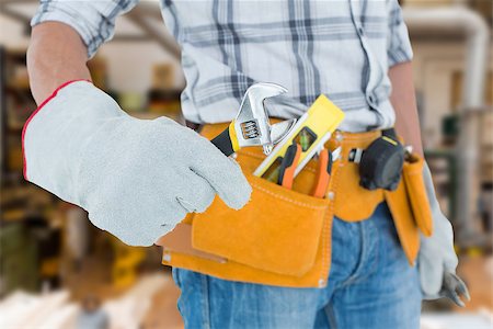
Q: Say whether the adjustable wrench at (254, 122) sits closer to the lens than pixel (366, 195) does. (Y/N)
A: Y.
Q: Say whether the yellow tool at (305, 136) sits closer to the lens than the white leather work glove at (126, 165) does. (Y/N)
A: N.
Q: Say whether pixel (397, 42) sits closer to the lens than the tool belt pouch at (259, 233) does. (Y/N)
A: N.
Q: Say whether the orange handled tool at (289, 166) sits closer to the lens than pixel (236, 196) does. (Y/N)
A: N.
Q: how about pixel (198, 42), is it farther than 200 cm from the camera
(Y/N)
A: N.
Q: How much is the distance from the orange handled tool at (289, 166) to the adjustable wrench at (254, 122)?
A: 15.8 cm.
